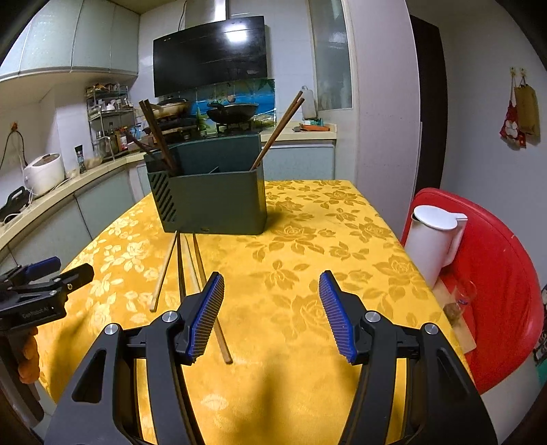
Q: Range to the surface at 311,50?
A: 44.8 inches
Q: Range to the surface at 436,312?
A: 7.0 inches
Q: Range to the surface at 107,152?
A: 41.6 inches
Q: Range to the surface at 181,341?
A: 2.6 inches
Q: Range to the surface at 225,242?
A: 13.9 inches
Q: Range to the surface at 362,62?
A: 21.8 inches
